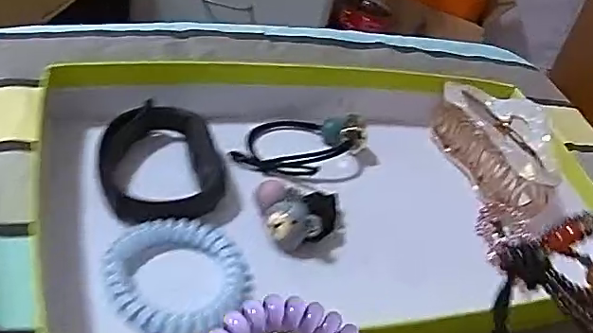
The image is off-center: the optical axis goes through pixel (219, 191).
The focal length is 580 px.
Operator: where is the black elastic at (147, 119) relative to the camera? answer as x, y, z in millimetres, using x right, y down, z forward.
Robot: (-32, -42, 269)
Operator: With the camera at the origin and axes x right, y down, z forward, what are the coordinates of the small charm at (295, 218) in millimetres?
Robot: (32, 3, 232)
